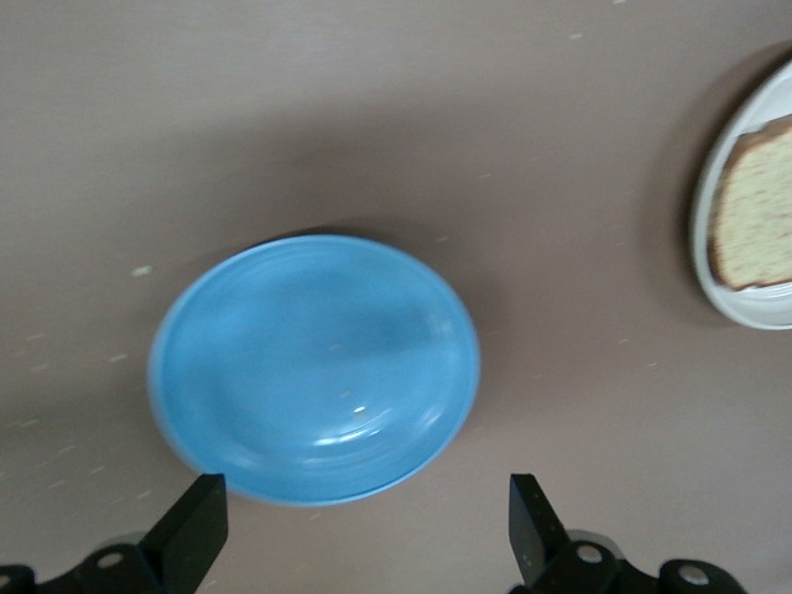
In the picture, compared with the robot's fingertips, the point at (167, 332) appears higher.
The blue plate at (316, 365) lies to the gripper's left.
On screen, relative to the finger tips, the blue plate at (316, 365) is higher.
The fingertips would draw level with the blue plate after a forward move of 15.6 cm.
